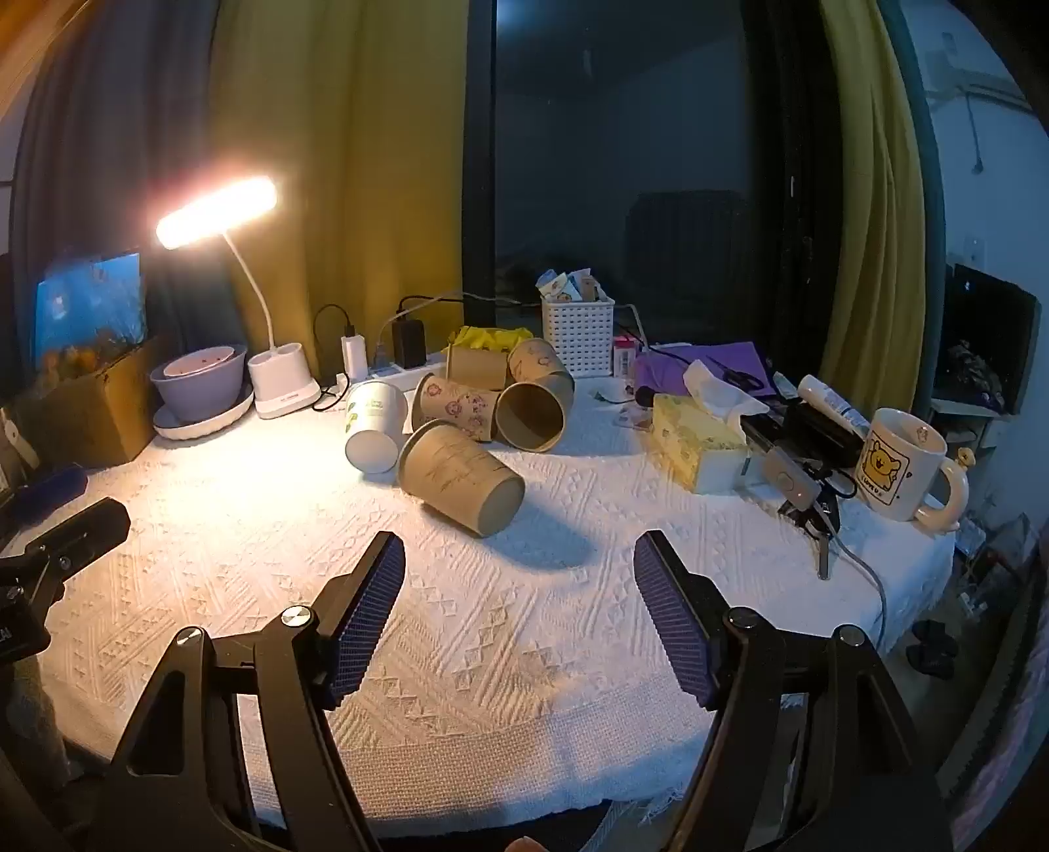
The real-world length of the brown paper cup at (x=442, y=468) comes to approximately 10.0 cm.
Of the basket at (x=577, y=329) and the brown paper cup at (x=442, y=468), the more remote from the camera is the basket.
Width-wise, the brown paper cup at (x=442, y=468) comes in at 5.7 cm.
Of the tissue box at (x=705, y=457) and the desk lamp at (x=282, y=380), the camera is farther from the desk lamp.
